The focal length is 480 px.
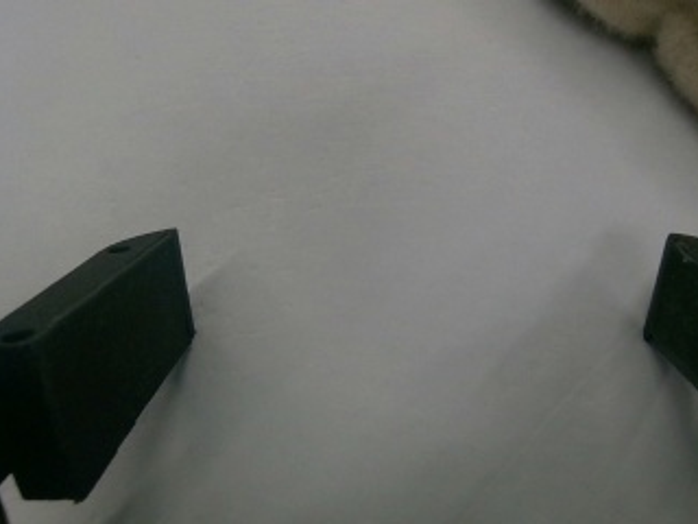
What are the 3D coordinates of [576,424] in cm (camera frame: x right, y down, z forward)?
(4.4, 3.1, 8.8)

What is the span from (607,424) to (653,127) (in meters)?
0.077

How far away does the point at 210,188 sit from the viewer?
114 mm

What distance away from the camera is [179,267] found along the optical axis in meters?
0.085

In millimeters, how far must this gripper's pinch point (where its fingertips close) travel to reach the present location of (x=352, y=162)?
32

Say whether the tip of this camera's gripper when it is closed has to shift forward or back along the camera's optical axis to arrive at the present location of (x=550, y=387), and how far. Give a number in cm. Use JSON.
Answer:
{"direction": "back", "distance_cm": 1.9}

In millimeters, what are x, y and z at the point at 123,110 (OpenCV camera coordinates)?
(-57, -38, 124)

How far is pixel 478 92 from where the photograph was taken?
122 millimetres

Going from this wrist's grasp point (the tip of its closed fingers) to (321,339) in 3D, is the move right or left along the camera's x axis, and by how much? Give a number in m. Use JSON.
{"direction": "left", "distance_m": 0.025}

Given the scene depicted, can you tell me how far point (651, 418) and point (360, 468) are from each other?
0.188 ft

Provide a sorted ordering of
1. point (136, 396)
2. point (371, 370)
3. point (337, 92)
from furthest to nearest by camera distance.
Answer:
point (337, 92) > point (371, 370) > point (136, 396)

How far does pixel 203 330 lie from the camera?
10.0 centimetres

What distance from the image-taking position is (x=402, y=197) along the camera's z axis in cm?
11.0

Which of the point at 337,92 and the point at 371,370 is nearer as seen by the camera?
the point at 371,370

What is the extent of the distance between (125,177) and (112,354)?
6.1 cm

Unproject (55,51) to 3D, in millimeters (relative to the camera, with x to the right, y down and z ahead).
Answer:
(-78, -57, 133)

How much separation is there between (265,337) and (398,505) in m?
0.041

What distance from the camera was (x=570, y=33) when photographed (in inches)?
5.06

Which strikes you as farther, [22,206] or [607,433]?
[22,206]

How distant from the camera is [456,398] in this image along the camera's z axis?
9.1 centimetres

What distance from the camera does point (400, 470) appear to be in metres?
0.087

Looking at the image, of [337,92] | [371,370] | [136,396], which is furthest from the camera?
[337,92]

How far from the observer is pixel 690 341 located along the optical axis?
2.87 inches

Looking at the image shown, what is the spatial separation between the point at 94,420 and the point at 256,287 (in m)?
0.043

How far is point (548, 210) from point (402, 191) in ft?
0.113

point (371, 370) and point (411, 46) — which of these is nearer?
point (371, 370)

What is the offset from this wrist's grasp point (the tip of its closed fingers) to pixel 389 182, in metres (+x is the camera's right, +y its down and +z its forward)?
(-0.010, -0.021, 0.002)
